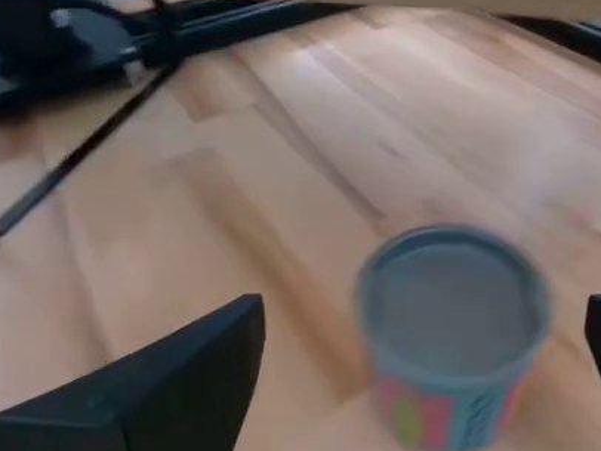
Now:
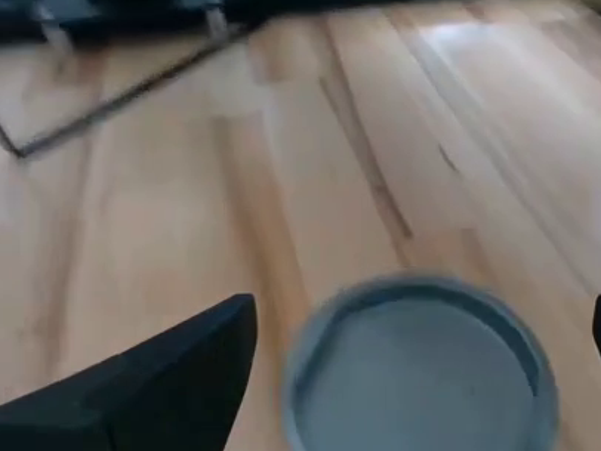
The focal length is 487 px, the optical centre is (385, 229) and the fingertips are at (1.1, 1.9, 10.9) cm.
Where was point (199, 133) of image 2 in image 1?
[160, 177]
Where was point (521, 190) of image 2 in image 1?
[456, 159]
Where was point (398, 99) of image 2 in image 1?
[329, 108]
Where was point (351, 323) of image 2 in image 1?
[385, 274]
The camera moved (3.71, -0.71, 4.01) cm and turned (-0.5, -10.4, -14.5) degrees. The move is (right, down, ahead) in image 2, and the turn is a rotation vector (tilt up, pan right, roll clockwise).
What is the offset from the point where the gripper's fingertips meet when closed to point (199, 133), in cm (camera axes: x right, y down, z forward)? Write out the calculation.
Same point in image 1: (160, 177)
Lens distortion: small
With the camera's turn undone = (160, 177) rotated by (0.5, 10.4, 14.5) degrees = (278, 135)
Disparity in x = 278 - 199 = 79 px
Pixels from centre = 278 - 385 = -107 px
Depth = (focal length · move right - pixels from centre · move ahead) / disparity = (487 · 3.71 - (-107) · 4.01) / 79 = (1806.77 - (-429.07)) / 79 = 2235.84 / 79 = 28.3 cm
Right of the camera ≈ -11.0 cm
Down from the camera ≈ -5.6 cm
Offset = (right, down, depth) - fingertips = (-11.0, -5.6, 28.3) - (1.1, 1.9, 10.9) = (-12.1, -7.5, 17.4) cm
If I closed now, would that point be between the fingertips? no
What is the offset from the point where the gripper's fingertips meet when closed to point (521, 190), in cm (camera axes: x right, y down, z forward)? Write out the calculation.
Same point in image 1: (456, 159)
Lens distortion: small
With the camera's turn undone = (456, 159) rotated by (0.5, 10.4, 14.5) degrees = (566, 184)
Disparity in x = 566 - 521 = 45 px
Pixels from centre = 566 - 385 = 181 px
Depth = (focal length · move right - pixels from centre · move ahead) / disparity = (487 · 3.71 - 181 · 4.01) / 45 = (1806.77 - 725.81) / 45 = 1080.96 / 45 = 24.0 cm
Right of the camera = (x - centre x) · depth / focal length = (521 - 385) · 24.0 / 487 = 6.7 cm
Down from the camera = (y - centre y) · depth / focal length = (190 - 229) · 24.0 / 487 = -1.9 cm
Offset = (right, down, depth) - fingertips = (6.7, -1.9, 24.0) - (1.1, 1.9, 10.9) = (5.6, -3.8, 13.1) cm
If I closed now, would that point be between the fingertips? no
